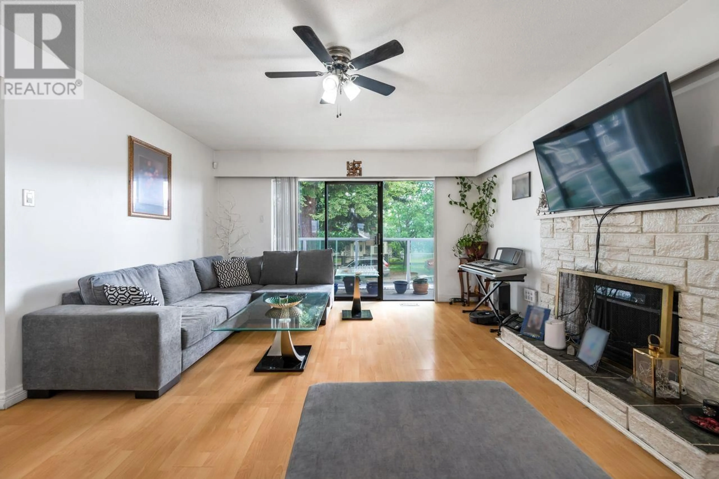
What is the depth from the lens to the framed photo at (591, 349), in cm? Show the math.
Edge pixels: (599, 327), (585, 364)
Physical size across the view ≈ 28.7 cm
Size in the image = sqrt((599 - 585)^2 + (364 - 327)^2) = 40 px
Focal length ≈ 310 px
Distance = focal length * physical size / size in the image = 310 * 28.7 / 40 = 222.4 cm
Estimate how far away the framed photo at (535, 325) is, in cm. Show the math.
Edge pixels: (539, 306), (531, 337)
Physical size across the view ≈ 30.7 cm
Size in the image = sqrt((539 - 531)^2 + (337 - 306)^2) = 32 px
Distance = focal length * physical size / size in the image = 310 * 30.7 / 32 = 297.4 cm
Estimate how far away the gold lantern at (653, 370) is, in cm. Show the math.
Edge pixels: (656, 335), (656, 398)
Physical size across the view ≈ 36.6 cm
Size in the image = 398 - 335 = 63 px
Distance = focal length * physical size / size in the image = 310 * 36.6 / 63 = 180.1 cm
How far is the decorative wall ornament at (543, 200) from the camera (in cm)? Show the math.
Edge pixels: (542, 190), (546, 214)
Physical size across the view ≈ 26.5 cm
Size in the image = sqrt((546 - 542)^2 + (214 - 190)^2) = 24 px
Distance = focal length * physical size / size in the image = 310 * 26.5 / 24 = 342.3 cm
